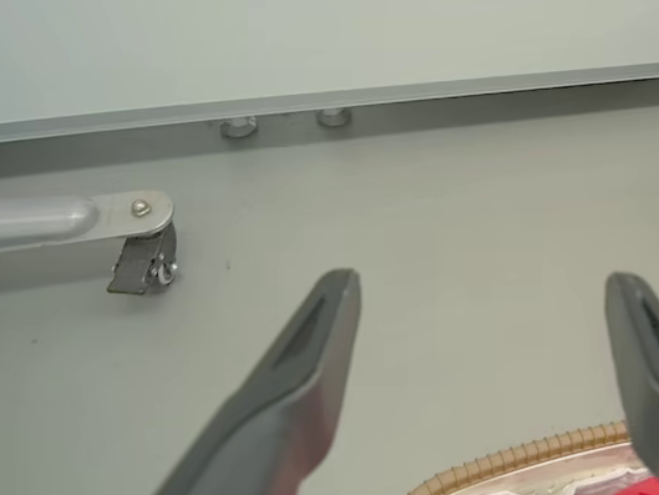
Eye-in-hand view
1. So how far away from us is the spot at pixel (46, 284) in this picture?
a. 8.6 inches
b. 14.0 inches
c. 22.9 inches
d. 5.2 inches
c
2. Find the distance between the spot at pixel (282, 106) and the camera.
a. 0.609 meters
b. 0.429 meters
a
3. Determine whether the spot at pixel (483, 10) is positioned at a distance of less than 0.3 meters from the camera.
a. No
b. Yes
a
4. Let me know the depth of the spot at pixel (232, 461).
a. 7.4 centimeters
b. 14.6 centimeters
a
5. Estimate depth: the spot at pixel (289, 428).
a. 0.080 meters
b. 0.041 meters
a
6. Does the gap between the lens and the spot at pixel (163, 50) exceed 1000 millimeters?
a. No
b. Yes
a
